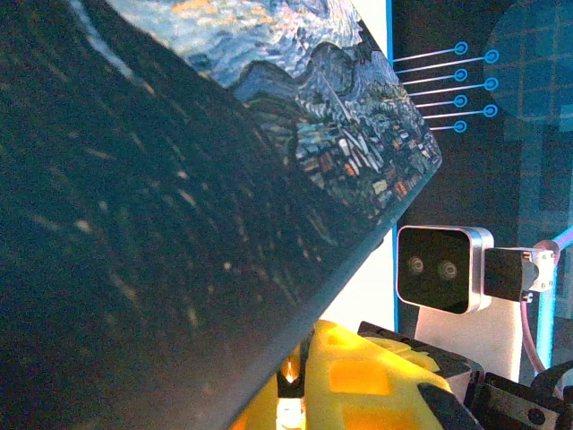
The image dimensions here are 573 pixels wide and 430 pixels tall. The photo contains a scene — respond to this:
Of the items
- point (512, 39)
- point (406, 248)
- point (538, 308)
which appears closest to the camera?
point (406, 248)

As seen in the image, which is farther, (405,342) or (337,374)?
(405,342)

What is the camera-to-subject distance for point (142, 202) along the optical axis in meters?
0.045

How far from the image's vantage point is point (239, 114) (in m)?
0.061

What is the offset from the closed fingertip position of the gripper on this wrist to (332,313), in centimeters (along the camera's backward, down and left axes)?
(-26.5, 6.8, -4.6)

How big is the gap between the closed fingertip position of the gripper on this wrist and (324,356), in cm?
2.3

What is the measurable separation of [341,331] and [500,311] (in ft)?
0.419

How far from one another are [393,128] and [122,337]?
89 mm

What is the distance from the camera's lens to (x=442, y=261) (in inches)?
6.92

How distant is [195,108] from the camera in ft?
0.181

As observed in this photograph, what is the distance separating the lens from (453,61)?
51.0cm

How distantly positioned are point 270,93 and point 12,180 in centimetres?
4.6

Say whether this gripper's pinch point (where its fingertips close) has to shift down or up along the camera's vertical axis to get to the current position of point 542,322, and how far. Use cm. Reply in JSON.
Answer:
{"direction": "down", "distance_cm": 12.7}

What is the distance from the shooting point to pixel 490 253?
6.54 inches

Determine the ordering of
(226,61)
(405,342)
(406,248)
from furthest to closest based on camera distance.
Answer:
(406,248) → (405,342) → (226,61)

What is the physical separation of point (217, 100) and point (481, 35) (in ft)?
1.854

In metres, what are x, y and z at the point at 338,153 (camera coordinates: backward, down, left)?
(-0.076, -0.013, -0.011)

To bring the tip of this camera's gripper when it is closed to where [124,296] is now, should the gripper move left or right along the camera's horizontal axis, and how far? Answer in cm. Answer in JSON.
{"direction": "left", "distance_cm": 2.0}

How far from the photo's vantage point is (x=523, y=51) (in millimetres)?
465

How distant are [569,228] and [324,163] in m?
0.558

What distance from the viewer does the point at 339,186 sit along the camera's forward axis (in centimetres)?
7.1

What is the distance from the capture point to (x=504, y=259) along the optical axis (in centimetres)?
16.3

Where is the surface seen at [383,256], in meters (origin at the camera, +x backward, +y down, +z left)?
(-0.511, 0.062, -0.142)

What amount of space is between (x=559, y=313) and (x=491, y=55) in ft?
1.262

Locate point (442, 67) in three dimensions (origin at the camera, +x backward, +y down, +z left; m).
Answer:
(-0.519, -0.220, -0.235)

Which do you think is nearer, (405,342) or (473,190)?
(405,342)
